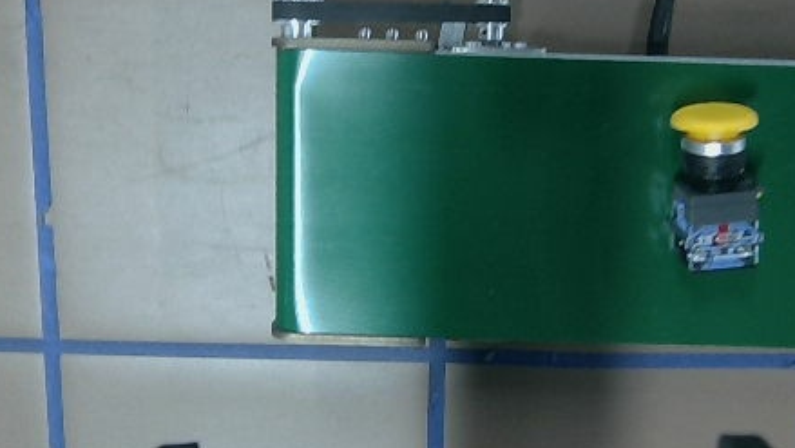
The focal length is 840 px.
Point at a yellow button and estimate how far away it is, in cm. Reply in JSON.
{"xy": [714, 120], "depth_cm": 40.9}
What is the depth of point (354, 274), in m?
0.432
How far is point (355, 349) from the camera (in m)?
0.519
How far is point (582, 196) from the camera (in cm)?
42.4
